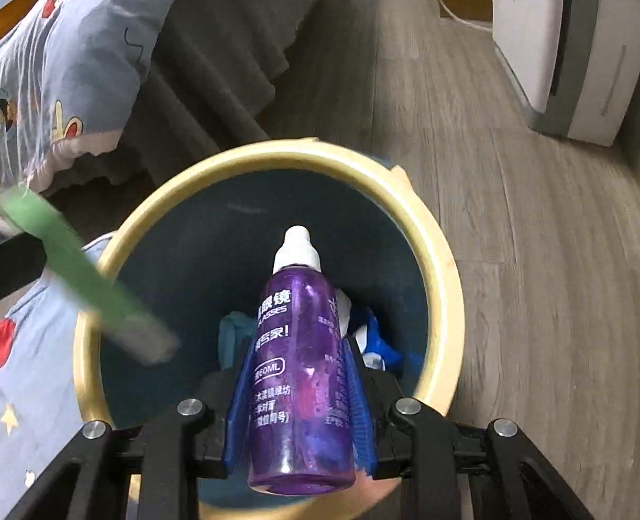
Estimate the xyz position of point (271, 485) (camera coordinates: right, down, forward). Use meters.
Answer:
(-0.013, 0.062, 0.073)

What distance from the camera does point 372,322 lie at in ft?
1.01

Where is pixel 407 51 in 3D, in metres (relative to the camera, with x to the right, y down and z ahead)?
(0.251, -0.577, 0.733)

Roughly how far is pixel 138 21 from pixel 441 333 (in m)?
0.32

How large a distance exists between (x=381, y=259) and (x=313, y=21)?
115.4cm

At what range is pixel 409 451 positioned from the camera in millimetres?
64

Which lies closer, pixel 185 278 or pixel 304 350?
pixel 304 350

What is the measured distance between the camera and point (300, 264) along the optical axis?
0.13 metres

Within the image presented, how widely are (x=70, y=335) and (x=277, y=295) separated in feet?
0.79

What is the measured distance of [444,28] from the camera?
78.7cm

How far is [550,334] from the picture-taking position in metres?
0.35

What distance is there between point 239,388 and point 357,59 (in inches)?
35.05

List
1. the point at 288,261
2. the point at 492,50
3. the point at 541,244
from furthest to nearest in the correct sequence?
the point at 492,50
the point at 541,244
the point at 288,261

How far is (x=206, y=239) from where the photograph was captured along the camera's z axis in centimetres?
27.0

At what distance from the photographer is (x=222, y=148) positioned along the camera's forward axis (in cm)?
40.6

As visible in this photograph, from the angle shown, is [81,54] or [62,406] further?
[62,406]

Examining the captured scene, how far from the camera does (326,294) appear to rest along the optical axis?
0.402 ft

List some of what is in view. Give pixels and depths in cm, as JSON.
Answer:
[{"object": "grey wood floor", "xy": [539, 241], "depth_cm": 41.4}, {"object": "purple bottle", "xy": [301, 388], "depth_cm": 8.8}]
